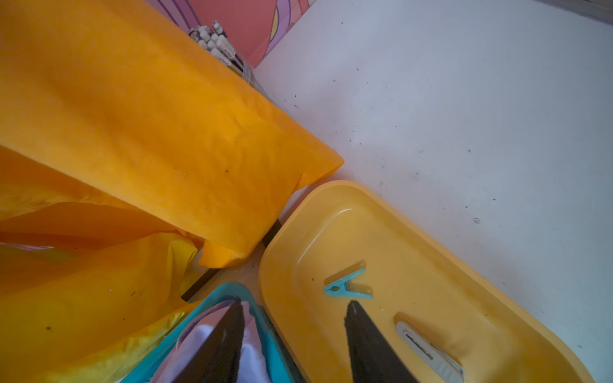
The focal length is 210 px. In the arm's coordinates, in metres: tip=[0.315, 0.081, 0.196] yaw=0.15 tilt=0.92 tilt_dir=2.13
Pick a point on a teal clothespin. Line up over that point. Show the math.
Teal clothespin: at (347, 286)
Going straight down, the gripper lands at: (371, 290)
Offset right in the image ≈ -0.028 m
Offset up in the image ≈ 0.004 m
Image right, in the arm's axes = (cos(yaw), sin(yaw)) = (cos(0.15), sin(0.15)) = (0.989, 0.149)
Image up, in the arm's axes = (-sin(yaw), cos(yaw)) = (-0.149, 0.989)
Move = offset right · image right + offset up · image up = -0.028 · (0.989, 0.149) + 0.004 · (-0.149, 0.989) = (-0.028, 0.000) m
New position = tip + move = (0.315, 0.081) + (-0.028, 0.000) = (0.287, 0.081) m
Length of the move = √((-0.028)² + 0.000²) = 0.028 m
Lined up to begin with (within 0.02 m)? 0.028 ≥ 0.02, so no
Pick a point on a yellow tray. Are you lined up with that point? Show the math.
Yellow tray: at (447, 299)
Going straight down, the gripper lands at: (371, 290)
Offset right in the image ≈ 0.073 m
Offset up in the image ≈ -0.005 m
Image right, in the arm's axes = (cos(yaw), sin(yaw)) = (cos(0.15), sin(0.15)) = (0.989, 0.149)
Image up, in the arm's axes = (-sin(yaw), cos(yaw)) = (-0.149, 0.989)
Move = offset right · image right + offset up · image up = 0.073 · (0.989, 0.149) + (-0.005) · (-0.149, 0.989) = (0.073, 0.006) m
New position = tip + move = (0.315, 0.081) + (0.073, 0.006) = (0.388, 0.087) m
Length of the move = √(0.073² + 0.006²) = 0.073 m
Lined up (within 0.02 m)? 0.073 ≥ 0.02, so no
